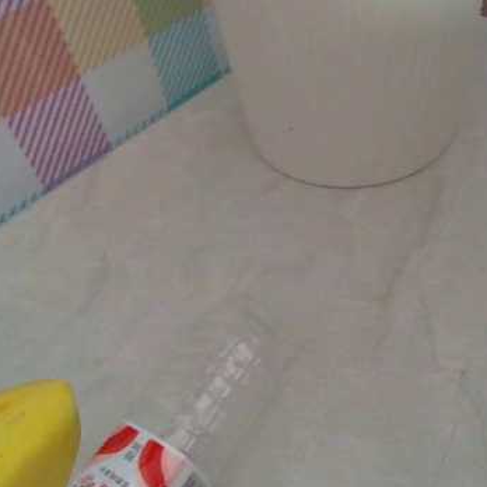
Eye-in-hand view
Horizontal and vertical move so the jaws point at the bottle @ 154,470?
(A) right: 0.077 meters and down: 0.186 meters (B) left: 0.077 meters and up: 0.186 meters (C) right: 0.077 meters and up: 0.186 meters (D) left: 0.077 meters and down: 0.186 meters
D

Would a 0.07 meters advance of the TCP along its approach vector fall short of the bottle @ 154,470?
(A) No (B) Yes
B

